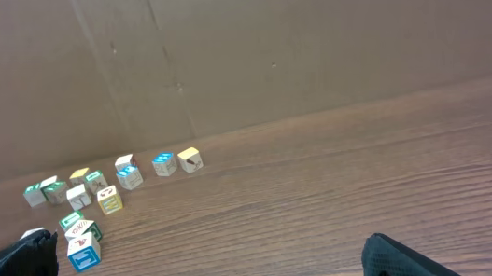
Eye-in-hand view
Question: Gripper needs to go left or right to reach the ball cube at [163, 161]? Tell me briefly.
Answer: Looks like left.

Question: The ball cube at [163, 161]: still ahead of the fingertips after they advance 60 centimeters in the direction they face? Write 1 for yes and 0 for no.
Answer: 0

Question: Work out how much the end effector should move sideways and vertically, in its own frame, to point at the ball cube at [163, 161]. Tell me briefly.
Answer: Shift 9.8 centimeters to the left and 18.7 centimeters down.

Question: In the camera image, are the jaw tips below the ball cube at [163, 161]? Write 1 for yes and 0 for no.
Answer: 1.

